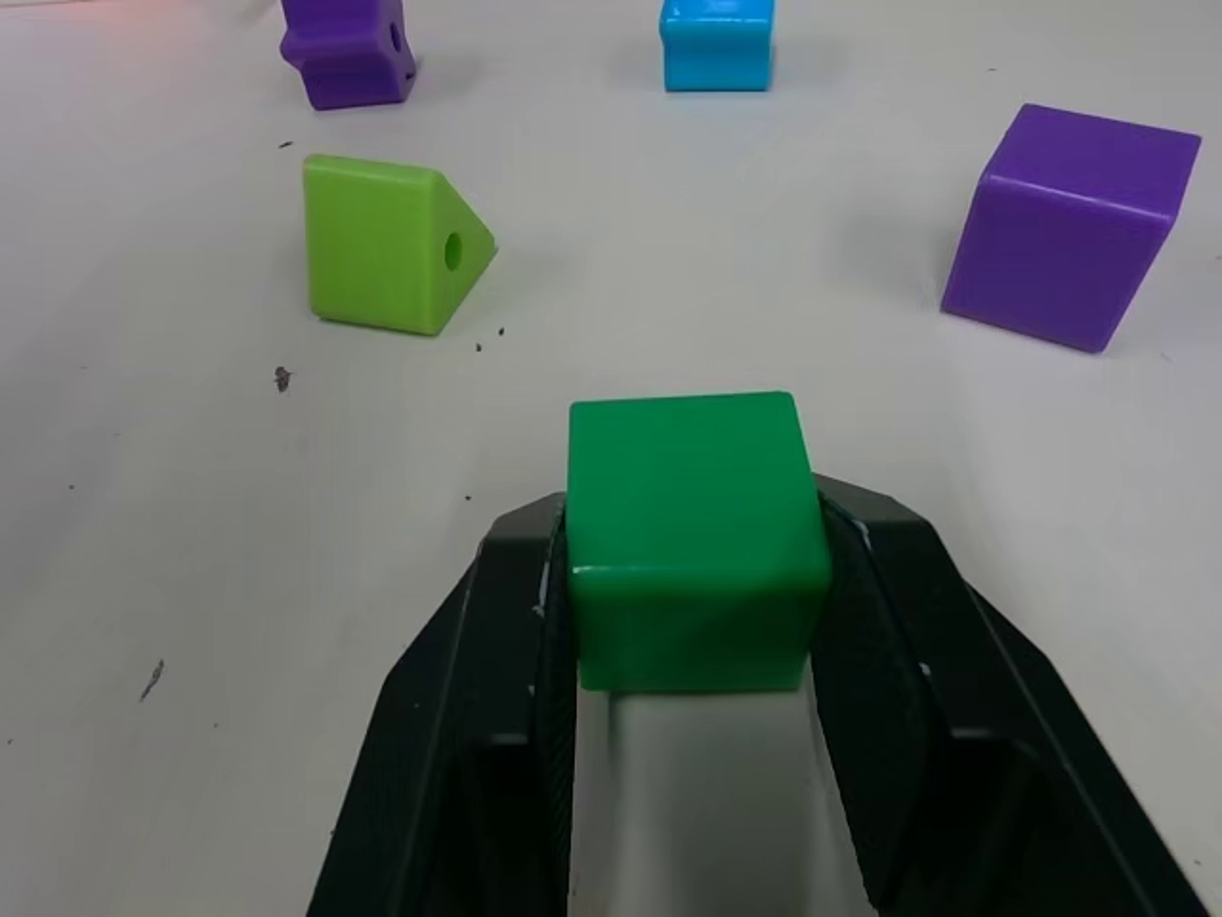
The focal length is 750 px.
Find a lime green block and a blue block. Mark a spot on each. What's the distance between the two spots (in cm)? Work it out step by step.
Lime green block: pixel (697, 545), depth ~ 7.9 cm
Blue block: pixel (715, 39), depth ~ 19.2 cm
Difference in the image plane ~ 11.8 cm
Depth difference = 19.2 - 7.9 = 11.3 cm
Straight-line distance = sqrt(difference in the image plane**2 + depth difference**2) = sqrt(11.8**2 + 11.3**2) = 16.3 cm
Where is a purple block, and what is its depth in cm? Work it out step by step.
Pixel: (1079, 191)
Opposite edges: (1035, 335), (1102, 119)
Apparent span = sqrt((1102 - 1035)**2 + (335 - 119)**2) = 226 px
Real span ~ 3.8 cm
Depth = focal length * real span / apparent span = 750 * 3.8 / 226 = 12.6 cm
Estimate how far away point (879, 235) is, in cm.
14.9
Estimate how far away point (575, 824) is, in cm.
8.4
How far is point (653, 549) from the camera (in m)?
0.079
